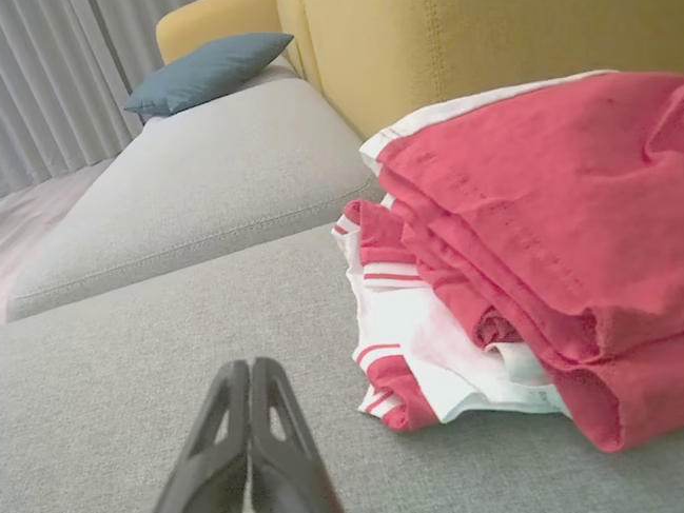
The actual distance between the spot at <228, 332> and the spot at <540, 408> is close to 17.8 centimeters.
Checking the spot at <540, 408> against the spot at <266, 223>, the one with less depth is the spot at <540, 408>.
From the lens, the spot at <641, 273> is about 20.2 centimeters away.
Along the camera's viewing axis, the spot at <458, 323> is 24.5 centimeters out.
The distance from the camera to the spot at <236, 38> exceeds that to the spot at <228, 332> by 150.5 centimeters.
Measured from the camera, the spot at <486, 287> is 21.0 centimeters away.
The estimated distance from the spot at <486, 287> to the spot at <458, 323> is 4.0 centimeters.
